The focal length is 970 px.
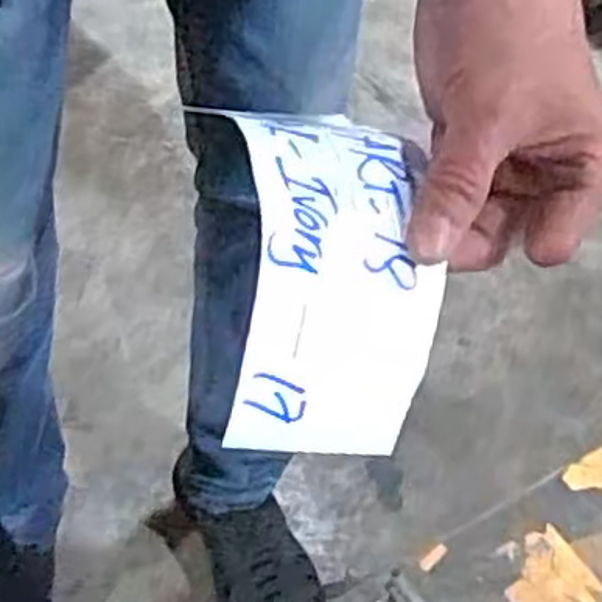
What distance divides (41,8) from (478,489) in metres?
0.77

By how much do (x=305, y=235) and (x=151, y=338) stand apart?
83.3 centimetres

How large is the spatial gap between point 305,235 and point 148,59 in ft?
3.84

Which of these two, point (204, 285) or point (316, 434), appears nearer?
point (316, 434)

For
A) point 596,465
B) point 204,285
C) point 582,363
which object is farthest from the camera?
point 582,363

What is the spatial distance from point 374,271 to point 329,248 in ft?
0.07

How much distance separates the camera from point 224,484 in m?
0.91

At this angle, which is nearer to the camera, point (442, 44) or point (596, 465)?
point (442, 44)

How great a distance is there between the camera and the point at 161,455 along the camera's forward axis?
1.06 metres

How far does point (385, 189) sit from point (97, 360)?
0.80 meters

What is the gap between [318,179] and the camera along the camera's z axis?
36.4 cm

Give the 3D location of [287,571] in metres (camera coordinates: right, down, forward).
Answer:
(-0.013, 0.265, 0.935)

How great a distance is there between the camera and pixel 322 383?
1.172 feet

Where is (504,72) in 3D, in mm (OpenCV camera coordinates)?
(68, -77, 359)

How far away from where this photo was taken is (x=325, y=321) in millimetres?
353

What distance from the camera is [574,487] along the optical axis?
62.6cm

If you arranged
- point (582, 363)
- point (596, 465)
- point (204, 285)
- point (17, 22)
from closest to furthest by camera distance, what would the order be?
point (17, 22) → point (596, 465) → point (204, 285) → point (582, 363)

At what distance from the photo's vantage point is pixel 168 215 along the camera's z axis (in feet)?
4.31

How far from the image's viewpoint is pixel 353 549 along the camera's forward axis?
101.7 centimetres

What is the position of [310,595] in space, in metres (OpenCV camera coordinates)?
(0.009, 0.287, 0.934)

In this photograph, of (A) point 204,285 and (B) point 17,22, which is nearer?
(B) point 17,22

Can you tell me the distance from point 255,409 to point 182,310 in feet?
2.80

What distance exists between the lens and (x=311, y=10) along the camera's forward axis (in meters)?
0.64
